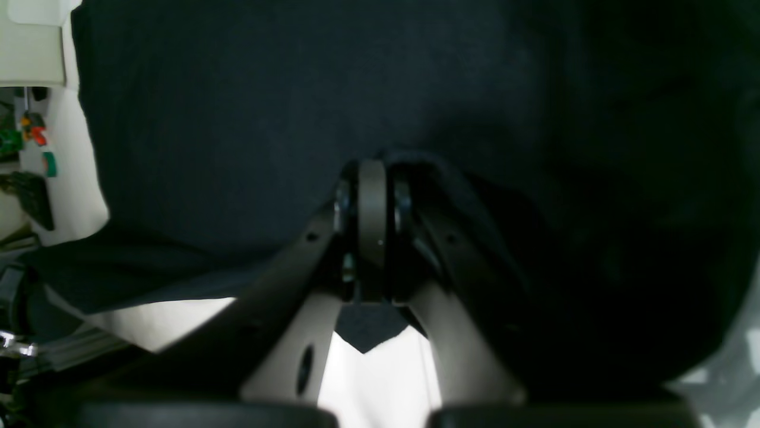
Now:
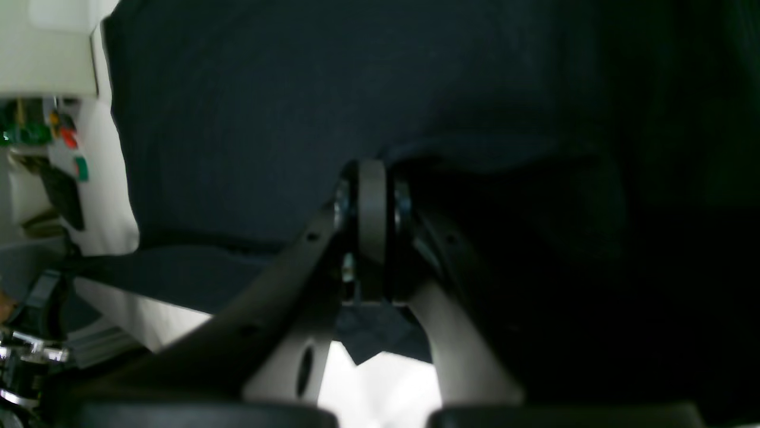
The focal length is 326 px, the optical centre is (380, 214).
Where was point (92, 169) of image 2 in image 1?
[61, 162]
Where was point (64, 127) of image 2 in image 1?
[34, 126]
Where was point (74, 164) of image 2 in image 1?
[43, 161]
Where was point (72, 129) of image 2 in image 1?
[42, 127]
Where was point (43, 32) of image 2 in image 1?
[11, 23]
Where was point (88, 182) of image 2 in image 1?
[57, 176]
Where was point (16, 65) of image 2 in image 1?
out of view
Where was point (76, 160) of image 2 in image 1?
[45, 156]
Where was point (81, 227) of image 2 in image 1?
[51, 226]
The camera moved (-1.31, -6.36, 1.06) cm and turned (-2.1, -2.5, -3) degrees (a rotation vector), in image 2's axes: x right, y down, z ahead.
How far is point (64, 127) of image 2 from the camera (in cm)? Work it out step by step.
Same point in image 1: (34, 126)
Lens distortion: too large to triangulate
Depth by eye ≈ 71.2 cm
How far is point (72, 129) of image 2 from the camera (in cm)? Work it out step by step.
Same point in image 1: (42, 127)
Lens distortion: small
Corrected for the turn = (42, 127) rotated by (2.1, 2.5, 3) degrees = (72, 101)
Disparity in y = 101 - 129 = -28 px
Pixels from centre = 101 - 214 = -113 px
Depth = (focal length · move down - pixels from centre · move ahead) / disparity = (326 · (-6.36) - (-113) · 1.06) / (-28) = (-2073.36 - (-119.78)) / (-28) = -1953.58 / (-28) = 69.8 cm
